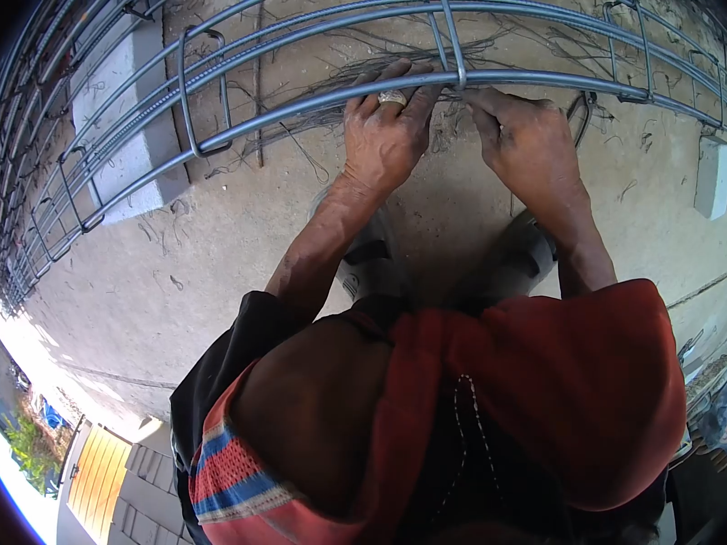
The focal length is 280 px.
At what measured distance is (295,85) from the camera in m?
0.294

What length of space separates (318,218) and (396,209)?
0.159 metres

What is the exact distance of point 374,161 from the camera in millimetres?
225

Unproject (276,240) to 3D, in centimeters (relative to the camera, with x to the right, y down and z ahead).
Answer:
(-14.0, -5.1, 43.4)

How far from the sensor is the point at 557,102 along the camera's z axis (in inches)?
10.71

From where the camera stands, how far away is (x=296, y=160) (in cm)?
35.7

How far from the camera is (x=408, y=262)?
0.444 metres

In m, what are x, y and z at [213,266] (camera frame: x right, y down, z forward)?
(-0.281, -0.010, 0.472)

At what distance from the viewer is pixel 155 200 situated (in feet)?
1.008

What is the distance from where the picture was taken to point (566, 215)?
0.164 metres

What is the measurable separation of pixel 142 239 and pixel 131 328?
392mm

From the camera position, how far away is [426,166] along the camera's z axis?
0.355 meters

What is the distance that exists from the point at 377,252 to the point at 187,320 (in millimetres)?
493

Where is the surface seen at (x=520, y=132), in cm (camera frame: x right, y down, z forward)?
(10.1, -9.2, 14.5)

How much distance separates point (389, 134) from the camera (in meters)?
0.196

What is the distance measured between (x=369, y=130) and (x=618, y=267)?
1.969 ft
